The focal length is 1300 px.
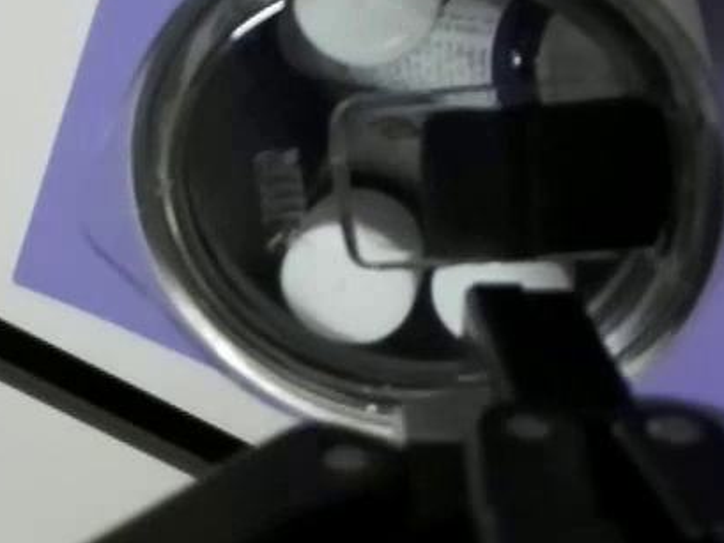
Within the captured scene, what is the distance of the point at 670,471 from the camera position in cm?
12.3

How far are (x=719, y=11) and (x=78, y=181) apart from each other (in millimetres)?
149

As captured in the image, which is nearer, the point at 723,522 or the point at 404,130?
the point at 723,522

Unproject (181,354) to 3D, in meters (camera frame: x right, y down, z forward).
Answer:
(-0.046, 0.021, 0.329)

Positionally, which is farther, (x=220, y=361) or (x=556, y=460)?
(x=220, y=361)

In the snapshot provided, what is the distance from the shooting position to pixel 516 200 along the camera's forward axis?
186 mm

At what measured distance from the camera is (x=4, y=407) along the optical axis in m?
0.348

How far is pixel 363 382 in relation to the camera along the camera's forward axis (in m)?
0.207

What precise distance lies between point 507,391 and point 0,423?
0.240 m

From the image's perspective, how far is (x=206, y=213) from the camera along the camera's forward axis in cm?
19.4

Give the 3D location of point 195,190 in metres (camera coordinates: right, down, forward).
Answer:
(-0.025, -0.012, 0.191)

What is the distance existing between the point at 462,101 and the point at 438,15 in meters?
0.013

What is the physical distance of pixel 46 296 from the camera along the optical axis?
0.324 meters

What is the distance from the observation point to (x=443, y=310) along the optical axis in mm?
204

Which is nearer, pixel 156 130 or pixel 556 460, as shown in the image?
pixel 556 460

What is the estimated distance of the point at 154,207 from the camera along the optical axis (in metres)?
0.192

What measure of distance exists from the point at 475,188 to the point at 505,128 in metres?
0.010

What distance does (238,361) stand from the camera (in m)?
0.203

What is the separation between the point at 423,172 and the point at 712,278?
4.2 cm

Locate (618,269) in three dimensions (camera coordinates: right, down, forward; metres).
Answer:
(0.037, 0.000, 0.192)
